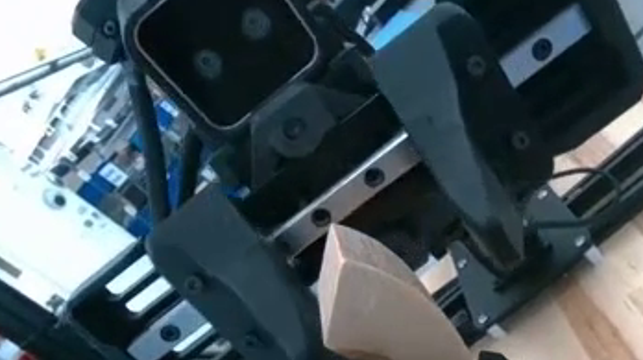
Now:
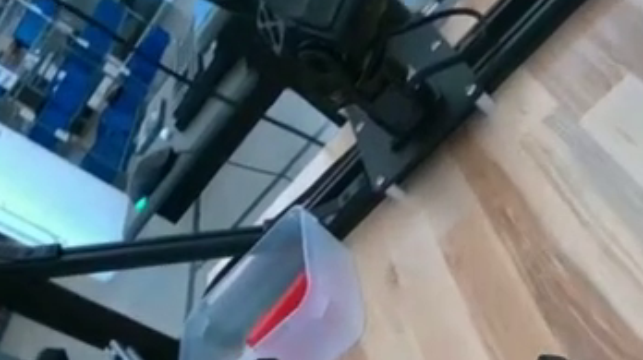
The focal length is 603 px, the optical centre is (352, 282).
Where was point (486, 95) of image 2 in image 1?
[595, 246]
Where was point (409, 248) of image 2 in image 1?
out of view
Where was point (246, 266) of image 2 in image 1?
out of view
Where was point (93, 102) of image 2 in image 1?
hidden
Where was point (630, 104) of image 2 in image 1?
out of view
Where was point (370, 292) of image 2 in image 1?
out of view
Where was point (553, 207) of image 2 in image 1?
out of view
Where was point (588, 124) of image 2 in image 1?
out of view
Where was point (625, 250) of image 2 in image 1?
out of view
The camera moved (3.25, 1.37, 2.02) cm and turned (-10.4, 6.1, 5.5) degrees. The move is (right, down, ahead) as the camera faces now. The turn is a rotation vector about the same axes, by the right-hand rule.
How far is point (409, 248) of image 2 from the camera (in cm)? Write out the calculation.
In image 1: out of view, so can't triangulate
Depth ~ 49.5 cm
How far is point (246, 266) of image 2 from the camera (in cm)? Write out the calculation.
In image 1: out of view, so can't triangulate
Depth ~ 58.5 cm
